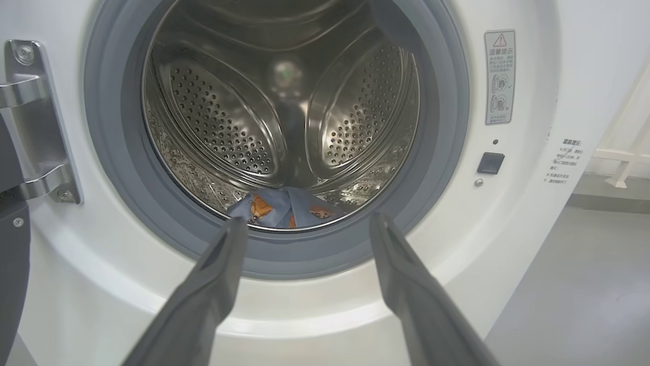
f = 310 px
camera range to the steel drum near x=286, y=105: 54.3 cm.
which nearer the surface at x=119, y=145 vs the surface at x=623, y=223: The surface at x=119, y=145.
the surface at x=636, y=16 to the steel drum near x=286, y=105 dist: 44.7 cm.
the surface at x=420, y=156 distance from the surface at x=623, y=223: 135.5 cm.
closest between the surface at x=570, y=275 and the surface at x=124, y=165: The surface at x=124, y=165.
